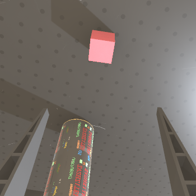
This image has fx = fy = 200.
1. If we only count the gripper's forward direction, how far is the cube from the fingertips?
9.2 centimeters
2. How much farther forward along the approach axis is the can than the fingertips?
3.3 centimeters
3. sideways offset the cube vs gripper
left: 0.5 centimeters
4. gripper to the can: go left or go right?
left
